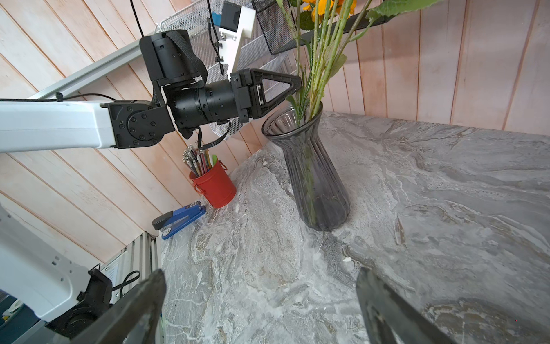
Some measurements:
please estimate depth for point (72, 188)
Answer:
51.6 cm
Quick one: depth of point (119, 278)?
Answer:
52.6 cm
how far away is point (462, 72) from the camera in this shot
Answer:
39.9 cm
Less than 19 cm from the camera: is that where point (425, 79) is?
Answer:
nope
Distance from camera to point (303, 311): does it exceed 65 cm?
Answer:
nope
